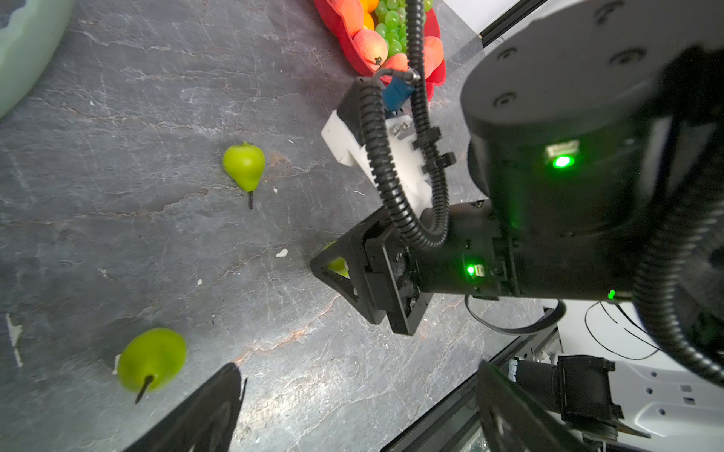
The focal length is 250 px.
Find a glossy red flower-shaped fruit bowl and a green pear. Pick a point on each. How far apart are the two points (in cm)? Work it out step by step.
Glossy red flower-shaped fruit bowl: at (333, 19), depth: about 27.2 cm
Green pear: at (245, 161), depth: about 19.1 cm
Gap across the image: about 17.2 cm
Depth gap = 27.2 - 19.1 = 8.1 cm
Total distance = sqrt(gap across the image^2 + depth gap^2) = sqrt(17.2^2 + 8.1^2) = 19.0 cm
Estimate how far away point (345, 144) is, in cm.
16.9
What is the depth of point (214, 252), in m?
0.190
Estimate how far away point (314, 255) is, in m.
0.244
